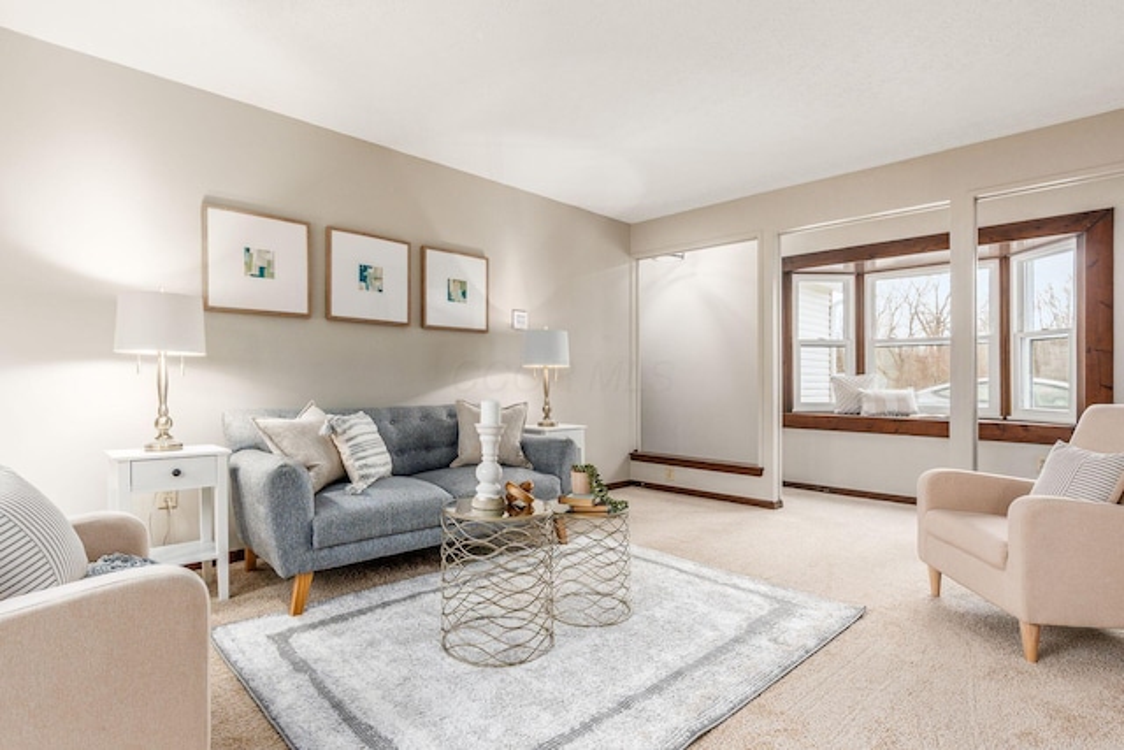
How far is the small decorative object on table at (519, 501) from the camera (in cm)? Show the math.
Edges: (522, 481), (522, 516)
Real size: about 13.6 cm
Size in the image = 516 - 481 = 35 px
Focal length: about 590 px
Depth = focal length * real size / size in the image = 590 * 13.6 / 35 = 229.3 cm
